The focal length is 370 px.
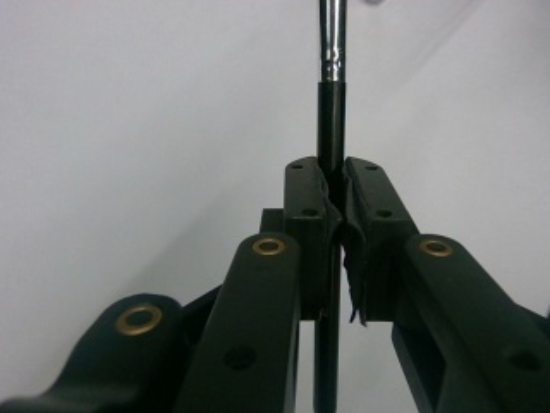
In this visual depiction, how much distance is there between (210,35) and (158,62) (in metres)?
0.034

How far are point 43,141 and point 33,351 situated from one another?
0.300 feet

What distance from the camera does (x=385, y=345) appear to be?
16.7 centimetres

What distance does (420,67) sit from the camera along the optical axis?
224 mm

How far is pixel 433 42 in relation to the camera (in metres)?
0.233

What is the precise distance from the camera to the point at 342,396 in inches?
6.18

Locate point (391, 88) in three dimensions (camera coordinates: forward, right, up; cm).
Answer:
(21.6, 6.9, 7.0)

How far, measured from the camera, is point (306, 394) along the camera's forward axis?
16.0 cm

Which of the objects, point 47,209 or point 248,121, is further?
point 248,121

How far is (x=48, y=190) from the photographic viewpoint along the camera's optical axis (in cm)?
17.3

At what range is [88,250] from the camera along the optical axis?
0.545ft

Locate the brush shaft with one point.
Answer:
[330, 112]

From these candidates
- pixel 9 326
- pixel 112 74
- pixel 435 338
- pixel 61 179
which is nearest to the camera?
pixel 435 338

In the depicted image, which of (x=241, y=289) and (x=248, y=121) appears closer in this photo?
(x=241, y=289)

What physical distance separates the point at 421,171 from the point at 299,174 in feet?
0.396

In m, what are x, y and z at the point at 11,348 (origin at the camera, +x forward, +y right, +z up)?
(0.151, -0.100, -0.054)

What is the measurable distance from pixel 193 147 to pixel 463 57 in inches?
7.13

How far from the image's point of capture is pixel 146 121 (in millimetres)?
190
